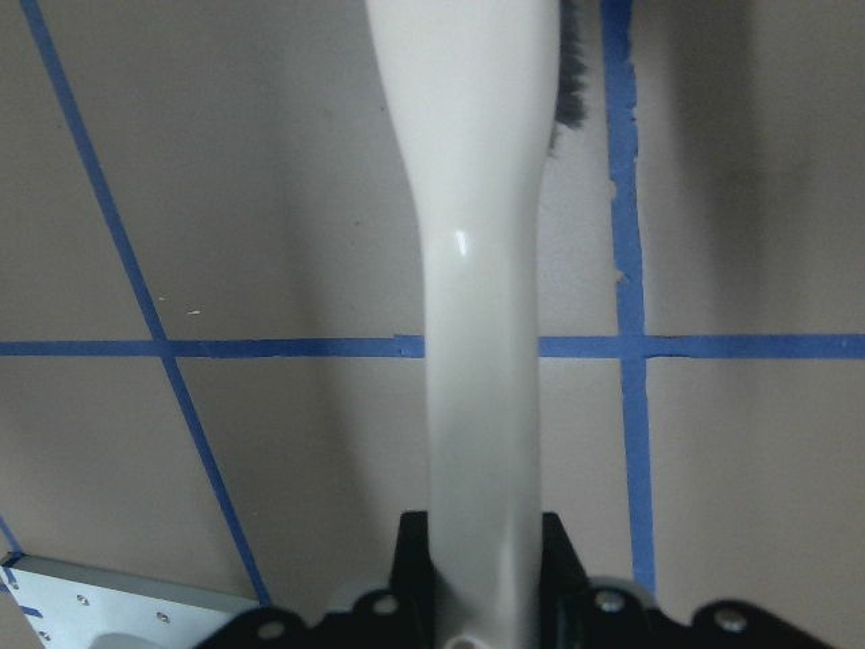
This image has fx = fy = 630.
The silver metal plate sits 477 millimetres from the camera.
